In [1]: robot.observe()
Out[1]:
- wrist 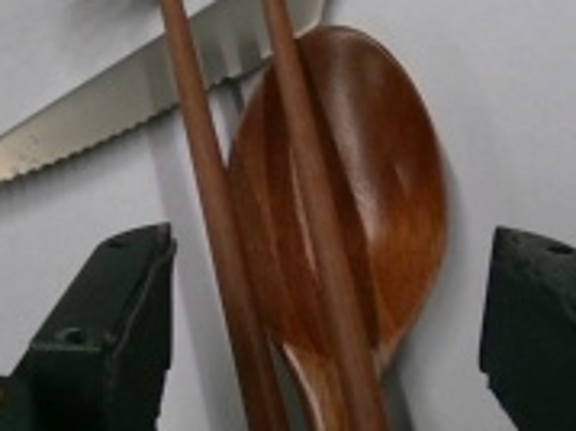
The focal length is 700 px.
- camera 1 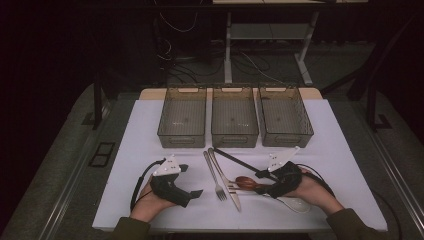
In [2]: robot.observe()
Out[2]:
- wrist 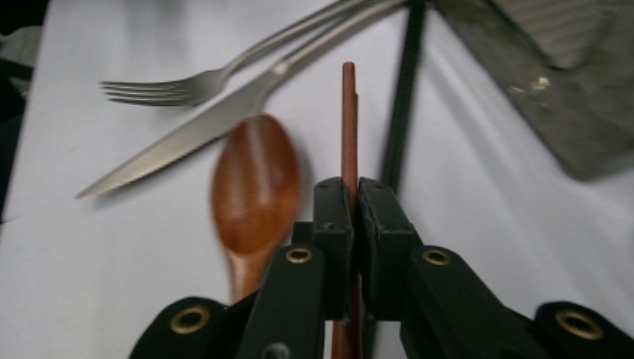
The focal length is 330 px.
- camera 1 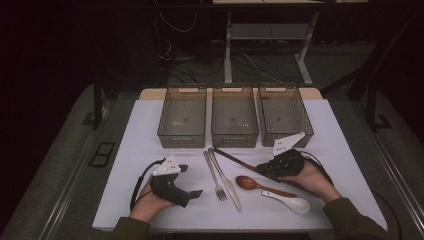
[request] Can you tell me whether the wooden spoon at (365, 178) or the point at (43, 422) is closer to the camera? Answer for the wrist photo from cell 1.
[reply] point at (43, 422)
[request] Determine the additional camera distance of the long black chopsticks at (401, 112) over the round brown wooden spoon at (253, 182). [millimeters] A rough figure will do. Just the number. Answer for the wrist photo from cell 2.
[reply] 27
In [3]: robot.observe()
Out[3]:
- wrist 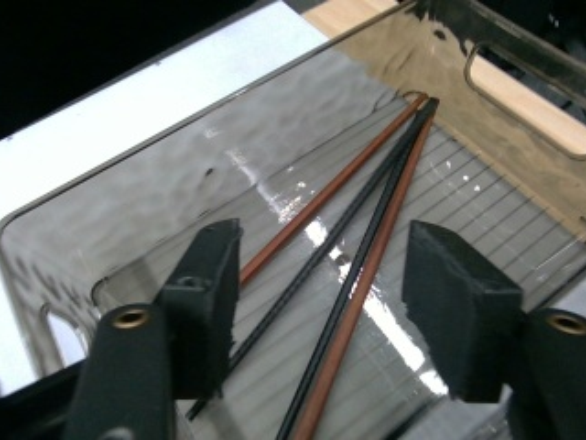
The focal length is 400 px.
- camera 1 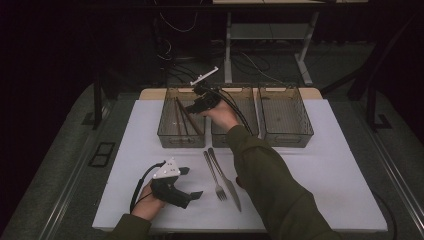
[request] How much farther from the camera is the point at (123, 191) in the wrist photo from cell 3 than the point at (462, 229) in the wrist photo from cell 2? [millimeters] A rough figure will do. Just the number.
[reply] 60
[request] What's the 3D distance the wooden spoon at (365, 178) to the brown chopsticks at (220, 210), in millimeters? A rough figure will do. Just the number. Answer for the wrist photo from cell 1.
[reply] 28
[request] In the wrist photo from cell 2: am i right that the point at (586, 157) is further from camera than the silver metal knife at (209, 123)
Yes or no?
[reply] no
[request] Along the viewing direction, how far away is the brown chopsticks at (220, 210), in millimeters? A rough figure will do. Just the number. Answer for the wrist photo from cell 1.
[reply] 133
